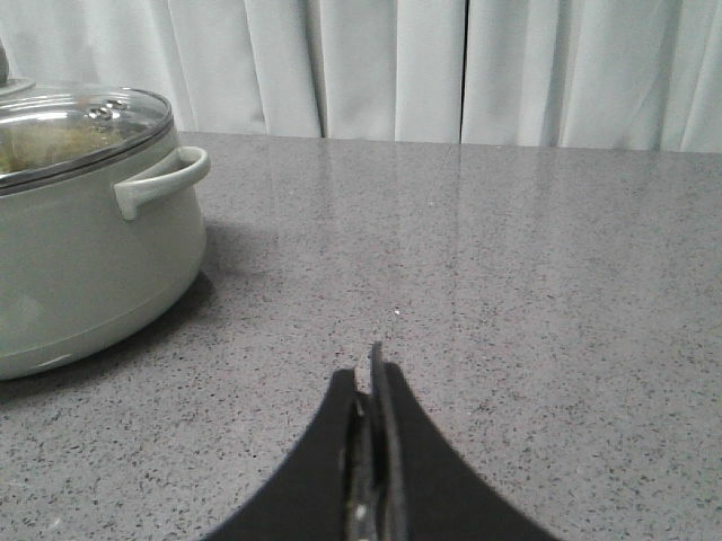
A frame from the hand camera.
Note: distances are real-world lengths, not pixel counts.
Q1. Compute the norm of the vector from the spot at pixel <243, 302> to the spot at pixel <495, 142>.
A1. 452 millimetres

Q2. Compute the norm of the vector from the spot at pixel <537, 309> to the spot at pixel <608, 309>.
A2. 51 millimetres

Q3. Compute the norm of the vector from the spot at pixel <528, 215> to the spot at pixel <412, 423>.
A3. 496 millimetres

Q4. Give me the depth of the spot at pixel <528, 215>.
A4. 553 millimetres

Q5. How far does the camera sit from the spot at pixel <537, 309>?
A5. 414 millimetres

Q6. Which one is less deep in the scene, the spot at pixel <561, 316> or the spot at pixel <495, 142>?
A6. the spot at pixel <561, 316>

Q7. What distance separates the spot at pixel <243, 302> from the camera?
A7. 439 millimetres

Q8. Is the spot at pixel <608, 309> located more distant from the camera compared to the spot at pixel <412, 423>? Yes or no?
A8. yes

